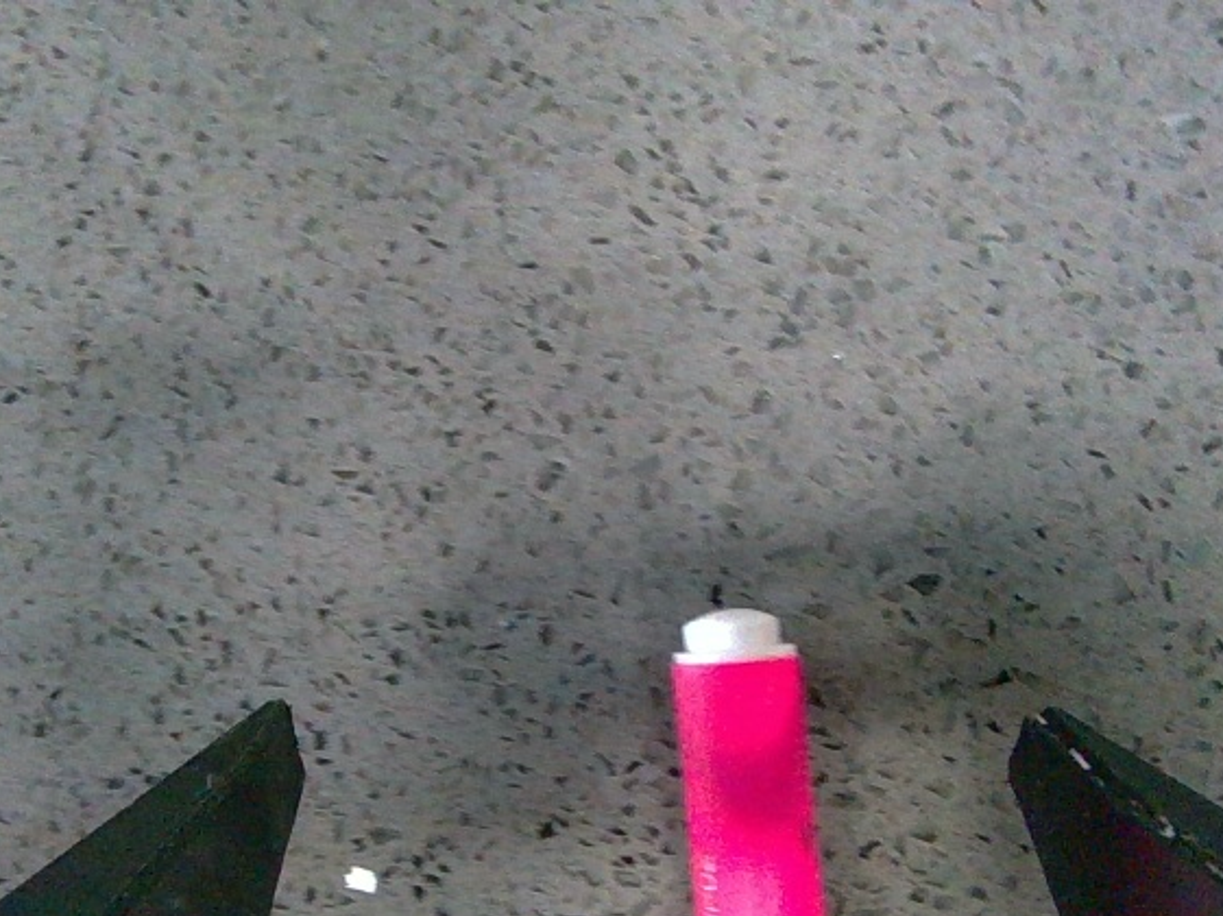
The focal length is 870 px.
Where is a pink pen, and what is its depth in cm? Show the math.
Location: (740, 709)
Opposite edges: (689, 837), (812, 825)
Apparent size = √((812 - 689)² + (837 - 825)²) = 124 px
Actual size ≈ 1.5 cm
Distance from the camera = focal length × actual size / apparent size = 870 × 1.5 / 124 = 10.5 cm
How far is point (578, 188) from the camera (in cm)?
12.4
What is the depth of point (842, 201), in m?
0.12
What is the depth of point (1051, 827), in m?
0.09
